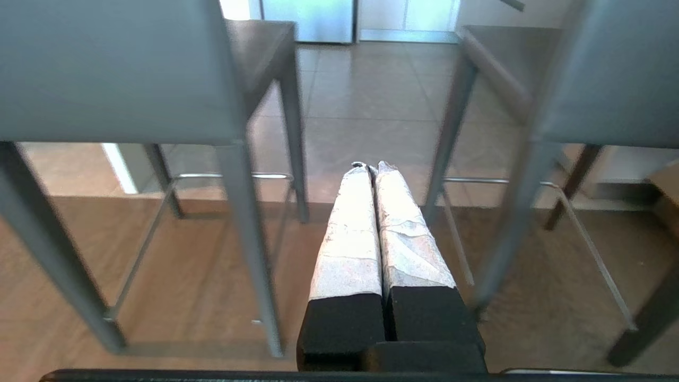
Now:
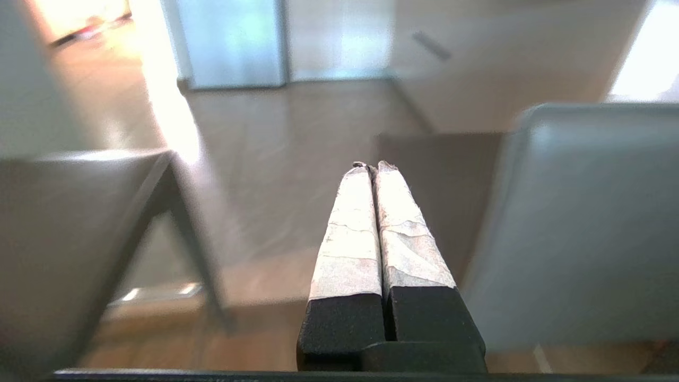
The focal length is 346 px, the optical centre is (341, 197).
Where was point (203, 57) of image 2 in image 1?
[280, 12]
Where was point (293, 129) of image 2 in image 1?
[359, 79]
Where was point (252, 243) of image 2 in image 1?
[322, 161]
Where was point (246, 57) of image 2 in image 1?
[319, 13]
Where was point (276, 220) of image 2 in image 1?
[343, 146]
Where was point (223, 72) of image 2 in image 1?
[295, 28]
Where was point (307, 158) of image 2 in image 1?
[373, 102]
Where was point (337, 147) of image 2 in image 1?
[401, 95]
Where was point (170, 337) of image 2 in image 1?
[253, 220]
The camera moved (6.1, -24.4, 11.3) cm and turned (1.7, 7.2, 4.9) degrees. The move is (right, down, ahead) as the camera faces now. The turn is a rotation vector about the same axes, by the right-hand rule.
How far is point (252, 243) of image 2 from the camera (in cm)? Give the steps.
In image 1: (322, 161)
Lens distortion: small
Without the rotation = (322, 161) rotated by (-1.7, -7.2, -4.9) degrees = (275, 175)
Disparity in y = 175 - 243 = -68 px
Pixels from centre = 175 - 197 = -22 px
Depth = (focal length * move down - pixels from centre * move ahead) / disparity = (346 * (-24.4) - (-22) * 11.3) / (-68) = (-8442.4 - (-248.6)) / (-68) = -8193.8 / (-68) = 120.5 cm
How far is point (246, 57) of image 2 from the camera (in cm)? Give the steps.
In image 1: (319, 13)
Lens distortion: small
Without the rotation = (319, 13) rotated by (-1.7, -7.2, -4.9) degrees = (260, 27)
Disparity in y = 27 - 57 = -30 px
Pixels from centre = 27 - 197 = -170 px
Depth = (focal length * move down - pixels from centre * move ahead) / disparity = (346 * (-24.4) - (-170) * 11.3) / (-30) = (-8442.4 - (-1921)) / (-30) = -6521.4 / (-30) = 217.4 cm
